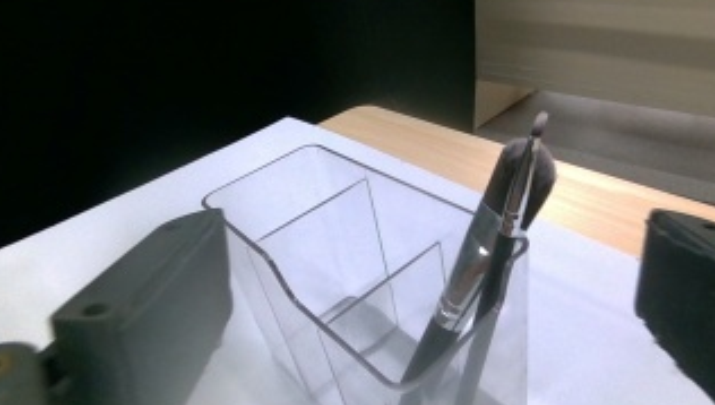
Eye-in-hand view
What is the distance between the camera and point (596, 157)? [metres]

1.546 metres

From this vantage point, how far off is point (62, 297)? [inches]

13.9 inches

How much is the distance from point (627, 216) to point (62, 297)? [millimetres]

396 millimetres

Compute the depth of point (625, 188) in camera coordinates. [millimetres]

355 millimetres

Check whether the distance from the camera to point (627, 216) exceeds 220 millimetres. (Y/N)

Y

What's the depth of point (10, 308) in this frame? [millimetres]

353 millimetres

